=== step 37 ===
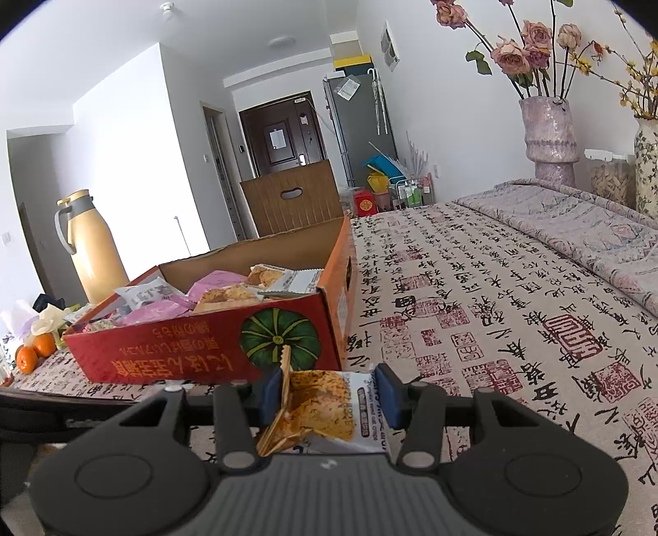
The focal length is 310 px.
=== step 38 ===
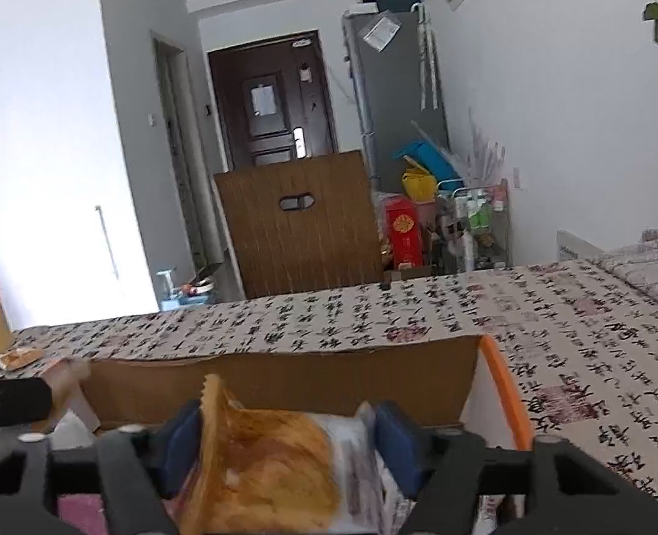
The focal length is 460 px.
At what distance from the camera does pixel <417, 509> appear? 6.3 cm
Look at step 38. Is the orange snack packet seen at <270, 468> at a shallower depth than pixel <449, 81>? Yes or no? yes
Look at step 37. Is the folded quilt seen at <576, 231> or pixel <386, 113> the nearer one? the folded quilt seen at <576, 231>
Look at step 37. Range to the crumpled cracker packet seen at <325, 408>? 11.3 cm
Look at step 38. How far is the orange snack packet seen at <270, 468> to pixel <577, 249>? 141.2 cm
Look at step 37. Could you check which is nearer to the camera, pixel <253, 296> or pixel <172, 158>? pixel <253, 296>
